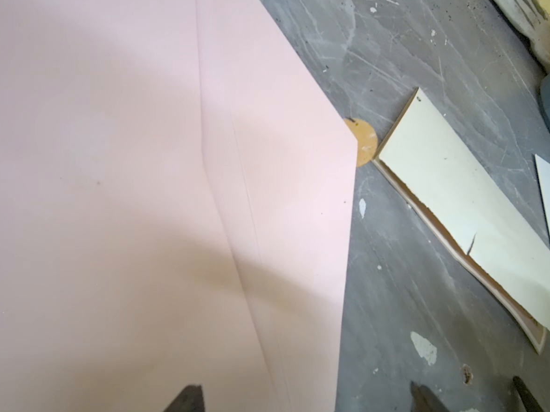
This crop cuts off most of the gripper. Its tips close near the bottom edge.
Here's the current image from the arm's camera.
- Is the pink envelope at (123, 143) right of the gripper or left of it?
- Left.
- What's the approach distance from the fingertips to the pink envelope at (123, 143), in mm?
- 63 mm.
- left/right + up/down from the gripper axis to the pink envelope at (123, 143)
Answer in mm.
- 71 mm to the left / 60 mm up.
